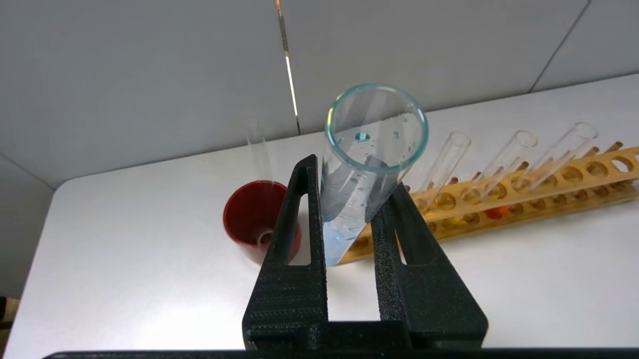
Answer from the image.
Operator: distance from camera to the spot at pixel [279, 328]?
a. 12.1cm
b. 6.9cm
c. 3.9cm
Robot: b
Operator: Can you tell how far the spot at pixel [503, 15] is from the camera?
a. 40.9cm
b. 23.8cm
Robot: a
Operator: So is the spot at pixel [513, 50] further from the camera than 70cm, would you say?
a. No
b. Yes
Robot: a
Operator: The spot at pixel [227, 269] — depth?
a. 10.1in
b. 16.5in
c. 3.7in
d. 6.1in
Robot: b
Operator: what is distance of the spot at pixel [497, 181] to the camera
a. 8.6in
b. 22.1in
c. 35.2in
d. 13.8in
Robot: d
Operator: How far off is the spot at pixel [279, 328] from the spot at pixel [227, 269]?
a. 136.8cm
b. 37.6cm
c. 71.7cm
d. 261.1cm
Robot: b
